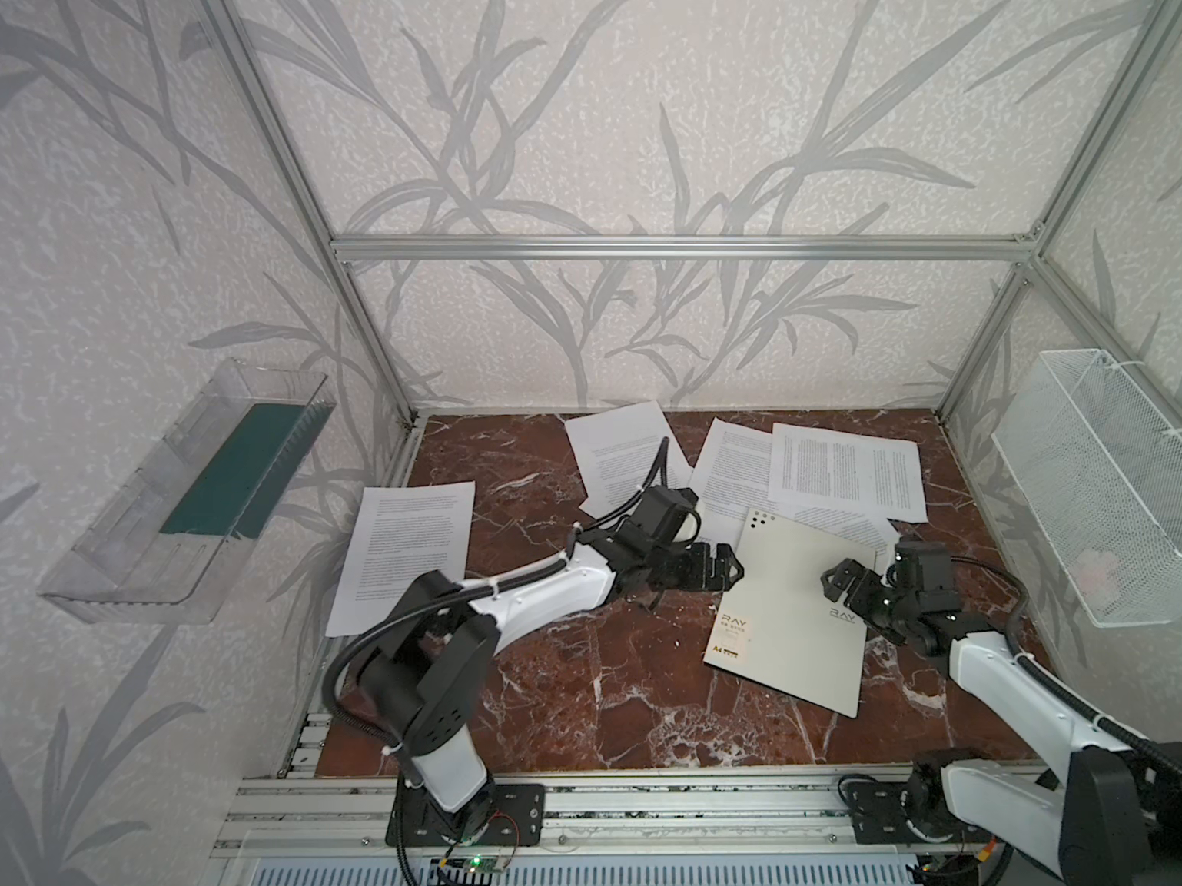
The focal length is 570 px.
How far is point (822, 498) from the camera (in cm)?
110.1
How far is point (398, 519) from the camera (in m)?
1.070
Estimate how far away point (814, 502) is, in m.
1.098
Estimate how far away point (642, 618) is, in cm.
94.2
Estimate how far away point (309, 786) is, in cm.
78.8
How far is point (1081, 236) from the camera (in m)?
0.897
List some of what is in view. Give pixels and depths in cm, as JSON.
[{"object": "aluminium cage frame", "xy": [342, 647], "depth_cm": 92.9}, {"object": "green circuit board", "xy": [477, 864], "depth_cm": 72.0}, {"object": "right back printed sheet", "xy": [880, 476], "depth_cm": 113.8}, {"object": "white wire mesh basket", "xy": [1123, 530], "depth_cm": 80.0}]
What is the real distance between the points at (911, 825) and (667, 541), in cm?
49.1
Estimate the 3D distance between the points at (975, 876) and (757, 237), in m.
0.977
